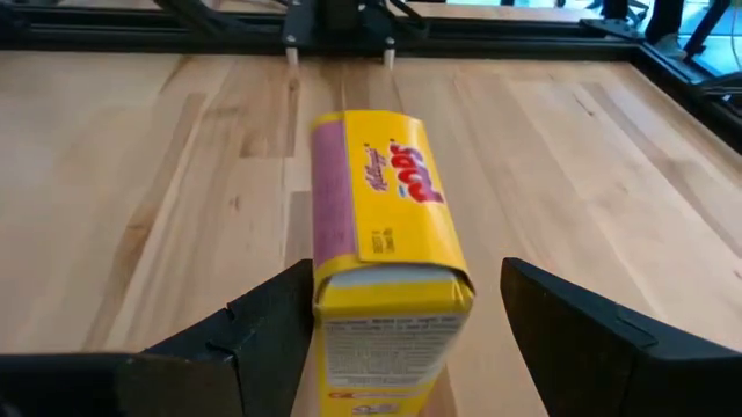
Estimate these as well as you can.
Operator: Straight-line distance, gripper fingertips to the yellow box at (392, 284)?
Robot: The distance from the fingertips to the yellow box at (392, 284) is 23mm.
